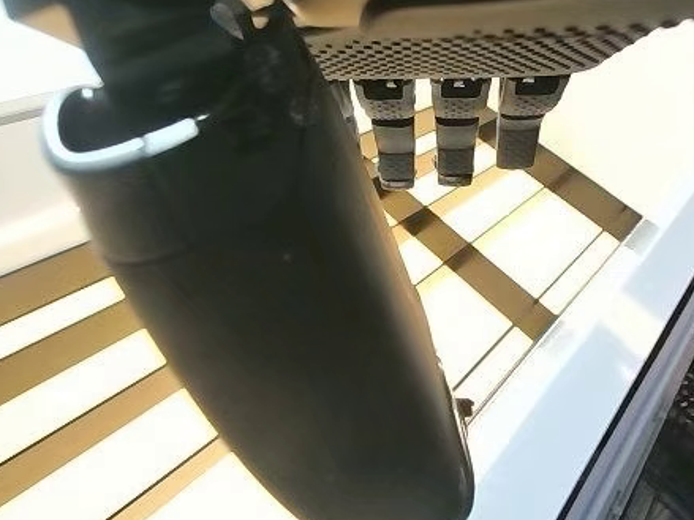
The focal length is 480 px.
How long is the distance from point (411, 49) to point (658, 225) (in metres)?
0.427

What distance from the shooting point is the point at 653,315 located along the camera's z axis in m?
0.330

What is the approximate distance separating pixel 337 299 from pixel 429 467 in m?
0.036

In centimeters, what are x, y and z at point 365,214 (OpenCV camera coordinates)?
(0.3, -0.6, 6.3)

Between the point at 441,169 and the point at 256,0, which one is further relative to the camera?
the point at 441,169

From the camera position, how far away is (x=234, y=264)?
0.058 m

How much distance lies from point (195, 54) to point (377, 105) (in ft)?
0.290

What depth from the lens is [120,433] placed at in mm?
836

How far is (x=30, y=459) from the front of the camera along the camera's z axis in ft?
2.630

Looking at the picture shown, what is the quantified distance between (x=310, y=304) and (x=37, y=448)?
92.9 cm

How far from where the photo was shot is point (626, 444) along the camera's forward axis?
28.4cm

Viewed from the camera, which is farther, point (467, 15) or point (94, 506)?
point (94, 506)

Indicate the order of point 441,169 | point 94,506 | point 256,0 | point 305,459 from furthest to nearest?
1. point 94,506
2. point 441,169
3. point 305,459
4. point 256,0

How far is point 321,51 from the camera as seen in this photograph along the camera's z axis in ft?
0.243

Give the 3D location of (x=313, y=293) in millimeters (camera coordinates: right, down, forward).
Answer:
(-4, 4, 61)

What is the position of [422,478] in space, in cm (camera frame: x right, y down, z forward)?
(1.2, 3.6, 7.8)

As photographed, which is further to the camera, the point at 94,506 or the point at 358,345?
the point at 94,506

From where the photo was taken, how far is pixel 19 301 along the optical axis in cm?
92.1

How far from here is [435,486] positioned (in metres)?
0.079

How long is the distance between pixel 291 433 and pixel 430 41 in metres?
0.062

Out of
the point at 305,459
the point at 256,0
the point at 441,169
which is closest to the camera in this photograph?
the point at 256,0

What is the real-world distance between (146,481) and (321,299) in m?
0.878

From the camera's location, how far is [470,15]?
0.196 feet
